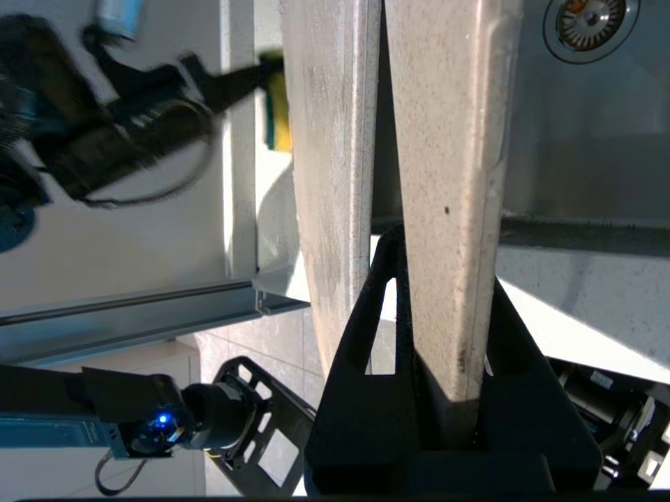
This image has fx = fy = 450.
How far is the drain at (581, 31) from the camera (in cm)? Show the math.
Physical size ≈ 10.4 cm
Edge pixels: (544, 31), (629, 31)
Size in the image = 629 - 544 = 85 px
Depth = focal length * physical size / size in the image = 450 * 10.4 / 85 = 55.1 cm
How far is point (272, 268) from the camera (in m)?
0.688
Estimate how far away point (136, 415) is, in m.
0.464
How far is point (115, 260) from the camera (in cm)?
60.1
